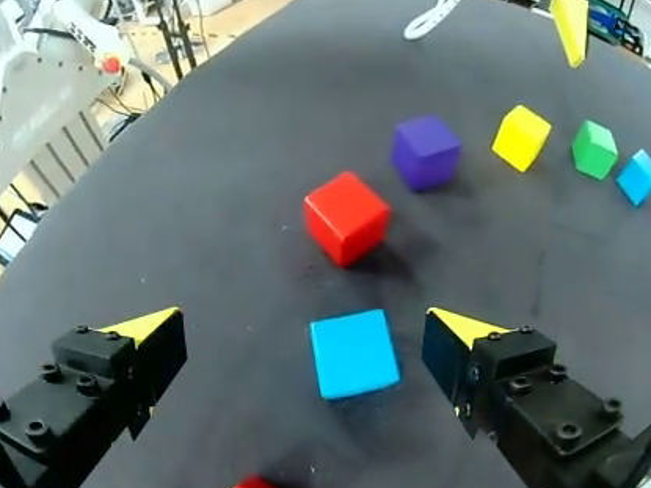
[request] What depth would a depth sensor at the camera report for point (207,460)? Roughly is fine.
[reply] About 122 mm.
[request] Distance of point (323,419) from the lens? Roughly is fine.
[reply] About 134 mm.
[request] Give me the range from the camera to point (422,325). Roughly is fine.
[reply] I'd estimate 155 mm.
[request] How far does point (270,341) lie from the point of view of this shot? Roughly is fine.
[reply] The depth is 154 mm.
[request] Order point (245,132) and point (570,339) by distance to the camera: which is closest?
[reply] Point (570,339), I think.
[request] Let me know the depth of point (160,35). Roughly is fine.
[reply] About 2080 mm from the camera.
